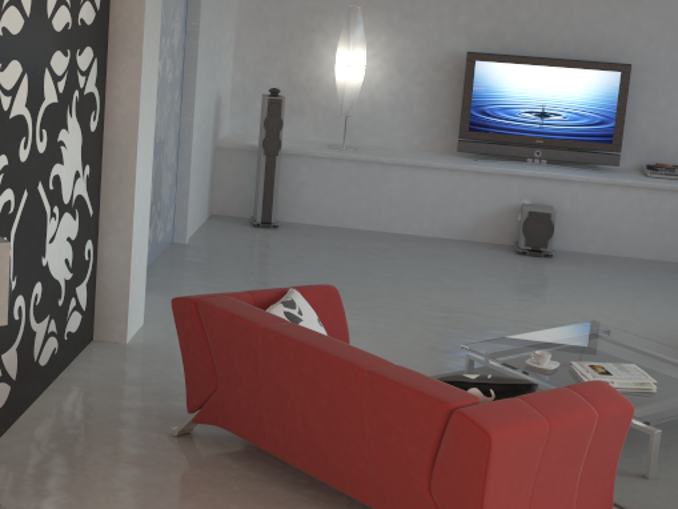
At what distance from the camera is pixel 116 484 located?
16.4 ft

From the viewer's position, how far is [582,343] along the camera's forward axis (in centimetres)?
664

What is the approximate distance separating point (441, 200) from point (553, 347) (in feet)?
12.4

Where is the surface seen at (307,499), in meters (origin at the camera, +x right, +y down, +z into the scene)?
(-0.14, 1.02, 5.08)

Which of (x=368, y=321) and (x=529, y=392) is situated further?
(x=368, y=321)

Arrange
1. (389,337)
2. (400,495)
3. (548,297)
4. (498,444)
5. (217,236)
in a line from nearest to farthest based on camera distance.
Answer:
(498,444)
(400,495)
(389,337)
(548,297)
(217,236)

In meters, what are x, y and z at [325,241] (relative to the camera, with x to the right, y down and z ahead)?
(-0.11, -0.11, 9.72)

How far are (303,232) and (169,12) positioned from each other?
2487mm

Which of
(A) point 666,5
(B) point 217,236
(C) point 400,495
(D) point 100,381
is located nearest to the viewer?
(C) point 400,495

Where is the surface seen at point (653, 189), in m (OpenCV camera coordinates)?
(2.56, -0.54, 10.02)

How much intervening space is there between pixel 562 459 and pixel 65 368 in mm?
2875

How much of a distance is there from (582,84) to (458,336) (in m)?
3.56

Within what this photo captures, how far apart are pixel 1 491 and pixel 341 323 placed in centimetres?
180

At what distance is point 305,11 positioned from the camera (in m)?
10.5

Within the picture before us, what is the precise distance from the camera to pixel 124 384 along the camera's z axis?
20.2 ft

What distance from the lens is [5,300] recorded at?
439 cm

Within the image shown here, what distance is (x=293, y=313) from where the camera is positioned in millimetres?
5318

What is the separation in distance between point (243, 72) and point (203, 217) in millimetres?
1550

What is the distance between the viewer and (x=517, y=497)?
4.39 meters

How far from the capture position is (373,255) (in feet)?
30.9

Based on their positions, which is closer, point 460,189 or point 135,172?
point 135,172

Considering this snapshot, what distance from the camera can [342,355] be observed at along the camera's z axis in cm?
464

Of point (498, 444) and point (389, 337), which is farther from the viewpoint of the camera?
point (389, 337)
